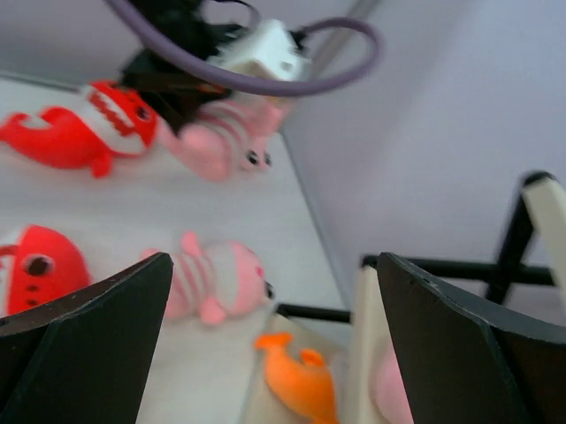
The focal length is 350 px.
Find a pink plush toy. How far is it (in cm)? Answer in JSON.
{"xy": [218, 283], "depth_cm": 48.1}
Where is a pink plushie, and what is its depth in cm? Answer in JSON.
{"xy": [387, 388], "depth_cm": 31.3}
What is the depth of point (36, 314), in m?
0.082
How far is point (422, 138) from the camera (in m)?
0.596
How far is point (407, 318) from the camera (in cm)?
11.8
